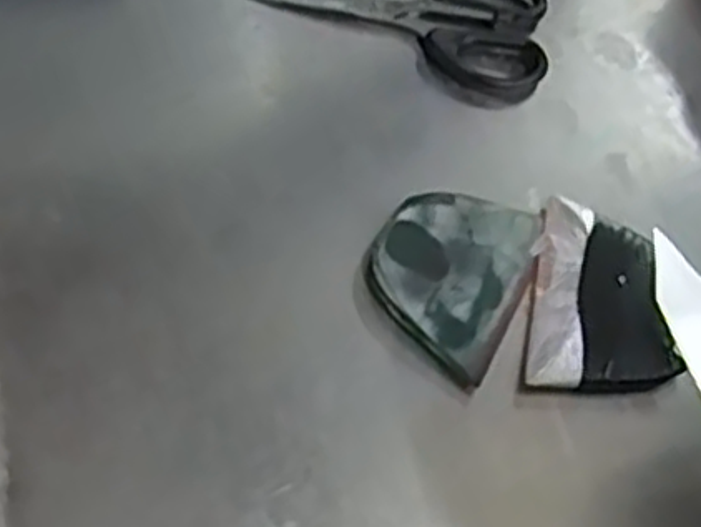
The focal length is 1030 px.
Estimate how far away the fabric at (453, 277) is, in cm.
39.7
